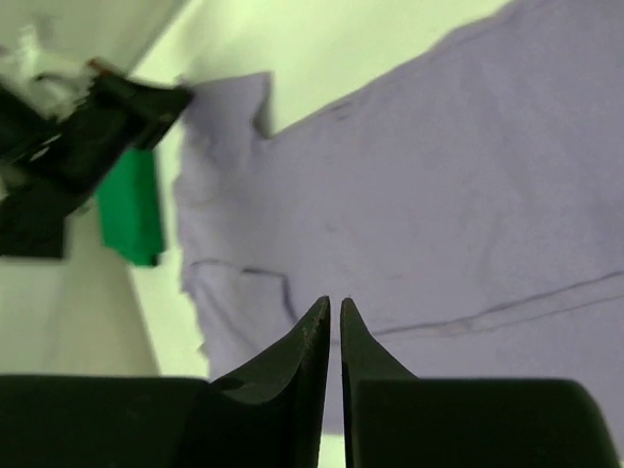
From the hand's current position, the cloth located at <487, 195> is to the right.
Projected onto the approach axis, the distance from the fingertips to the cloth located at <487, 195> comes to 16.7 cm.
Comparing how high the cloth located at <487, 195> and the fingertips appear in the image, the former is higher.
